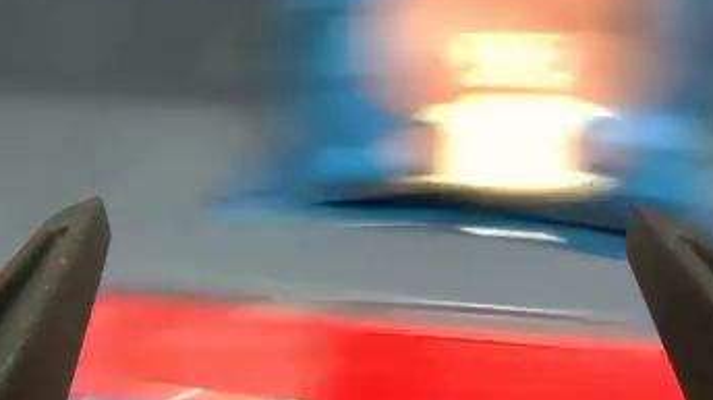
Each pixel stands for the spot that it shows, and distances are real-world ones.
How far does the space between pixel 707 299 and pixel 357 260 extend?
0.563 ft

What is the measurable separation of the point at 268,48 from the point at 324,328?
0.19 m

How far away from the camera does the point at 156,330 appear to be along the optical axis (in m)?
0.26

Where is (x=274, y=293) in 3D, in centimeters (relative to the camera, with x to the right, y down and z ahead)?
(-3.1, 3.5, 25.3)

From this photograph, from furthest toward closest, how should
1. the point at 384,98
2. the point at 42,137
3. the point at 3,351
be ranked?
the point at 42,137 > the point at 384,98 > the point at 3,351

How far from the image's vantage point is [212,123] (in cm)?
33.3

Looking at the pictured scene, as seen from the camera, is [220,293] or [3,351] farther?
[220,293]

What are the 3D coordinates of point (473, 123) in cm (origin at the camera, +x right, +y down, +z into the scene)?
(4.0, -2.6, 23.8)

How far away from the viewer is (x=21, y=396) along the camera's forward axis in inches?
3.32

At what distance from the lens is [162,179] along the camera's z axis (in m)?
0.30

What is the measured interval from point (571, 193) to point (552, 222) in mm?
32

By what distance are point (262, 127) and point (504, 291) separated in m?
0.14

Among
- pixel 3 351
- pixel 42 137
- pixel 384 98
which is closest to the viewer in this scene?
pixel 3 351

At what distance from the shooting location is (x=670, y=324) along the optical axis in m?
0.11

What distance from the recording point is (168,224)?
0.915 ft

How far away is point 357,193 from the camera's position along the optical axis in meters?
0.27

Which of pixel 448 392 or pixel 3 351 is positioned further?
pixel 448 392

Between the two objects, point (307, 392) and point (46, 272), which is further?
point (307, 392)

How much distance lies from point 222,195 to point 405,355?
10.5 centimetres

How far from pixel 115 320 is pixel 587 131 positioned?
0.18 metres

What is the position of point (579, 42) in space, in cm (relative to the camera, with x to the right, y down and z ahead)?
(7.2, -5.1, 22.7)

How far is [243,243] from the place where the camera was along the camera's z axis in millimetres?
270

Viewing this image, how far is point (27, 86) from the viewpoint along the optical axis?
0.35 m
